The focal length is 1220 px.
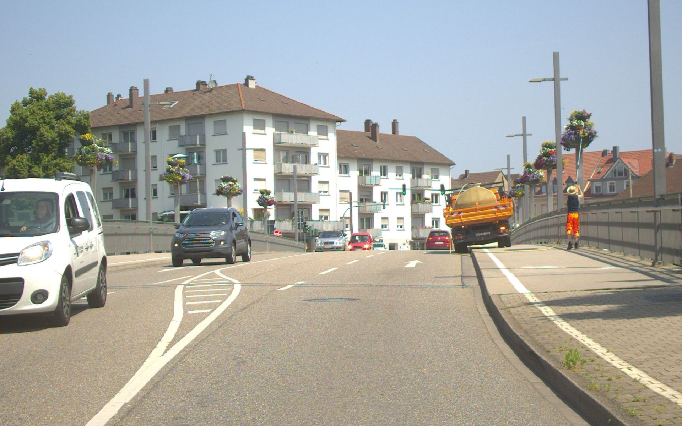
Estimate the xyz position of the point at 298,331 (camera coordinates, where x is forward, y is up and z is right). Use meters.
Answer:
(13.17, -1.32, -0.43)

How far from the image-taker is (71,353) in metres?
11.4

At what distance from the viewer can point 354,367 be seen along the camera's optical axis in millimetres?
10471

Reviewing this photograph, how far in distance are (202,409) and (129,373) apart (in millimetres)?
1646

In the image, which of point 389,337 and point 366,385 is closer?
point 366,385

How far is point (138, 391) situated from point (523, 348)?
4375 mm

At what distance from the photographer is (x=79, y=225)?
15048 millimetres

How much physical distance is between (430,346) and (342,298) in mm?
5940

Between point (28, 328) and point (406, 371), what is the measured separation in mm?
5602

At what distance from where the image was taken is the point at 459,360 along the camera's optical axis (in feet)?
36.1

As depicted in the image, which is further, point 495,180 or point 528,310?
point 495,180

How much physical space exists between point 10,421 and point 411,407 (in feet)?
8.91

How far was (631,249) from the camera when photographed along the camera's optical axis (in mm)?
27615

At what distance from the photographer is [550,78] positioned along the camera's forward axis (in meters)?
44.4

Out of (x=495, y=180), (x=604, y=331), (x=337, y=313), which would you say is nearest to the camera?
(x=604, y=331)

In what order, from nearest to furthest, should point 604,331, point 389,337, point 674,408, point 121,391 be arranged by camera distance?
1. point 674,408
2. point 121,391
3. point 604,331
4. point 389,337

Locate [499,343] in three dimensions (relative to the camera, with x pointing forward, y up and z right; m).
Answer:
(12.42, -1.36, 1.64)

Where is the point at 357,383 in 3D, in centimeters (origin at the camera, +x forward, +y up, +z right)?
(958, -137, 15)

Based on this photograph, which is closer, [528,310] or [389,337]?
[389,337]

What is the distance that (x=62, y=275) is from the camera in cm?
1408

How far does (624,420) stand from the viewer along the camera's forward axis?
7451mm

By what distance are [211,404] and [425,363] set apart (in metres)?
2.67

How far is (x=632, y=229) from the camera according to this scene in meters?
27.4
